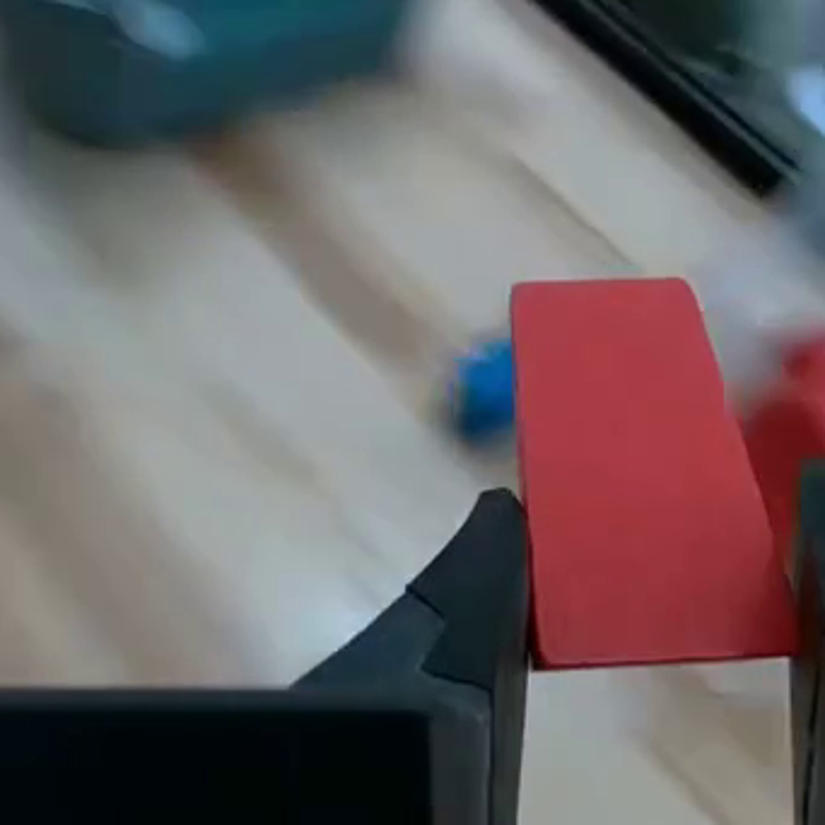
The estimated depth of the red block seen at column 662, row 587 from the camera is 88 mm.
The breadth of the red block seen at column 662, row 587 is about 29 mm.
